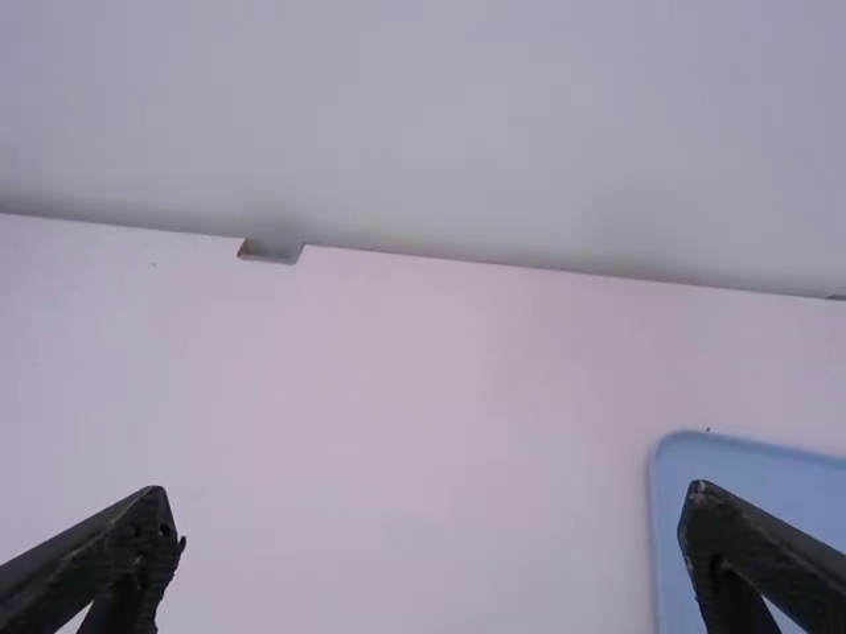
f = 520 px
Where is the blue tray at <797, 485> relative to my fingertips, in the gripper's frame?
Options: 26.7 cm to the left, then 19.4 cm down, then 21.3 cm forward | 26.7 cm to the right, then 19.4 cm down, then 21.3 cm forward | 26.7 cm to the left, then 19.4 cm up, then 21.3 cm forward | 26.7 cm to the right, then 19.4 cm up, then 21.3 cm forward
26.7 cm to the right, then 19.4 cm down, then 21.3 cm forward
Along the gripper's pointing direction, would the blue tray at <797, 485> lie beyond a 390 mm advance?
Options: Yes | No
No
